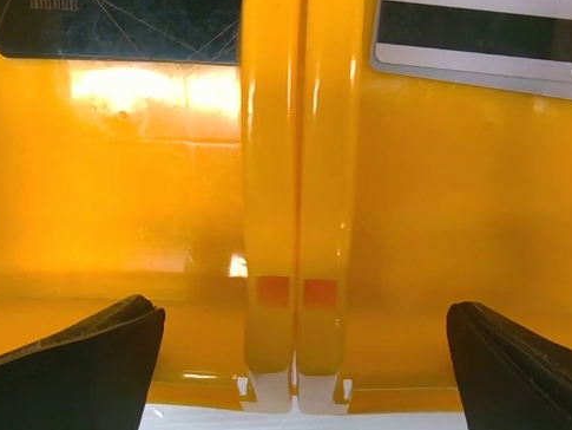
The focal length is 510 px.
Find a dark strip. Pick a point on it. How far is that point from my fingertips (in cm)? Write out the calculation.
Where the fingertips would meet: at (302, 309), depth ≈ 14.9 cm
Dark strip: at (441, 27), depth ≈ 15.1 cm
Forward = object depth − fingertip depth = 15.1 − 14.9 = 0.2 cm
Right of the fingertips ≈ 4.1 cm
Down from the fingertips ≈ -8.3 cm
Total distance = √(forward² + right² + down²) = √(0.2² + 4.1² + (-8.3)²) = 9.3 cm
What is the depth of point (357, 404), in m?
0.146
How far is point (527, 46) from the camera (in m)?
0.152
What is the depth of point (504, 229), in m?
0.177
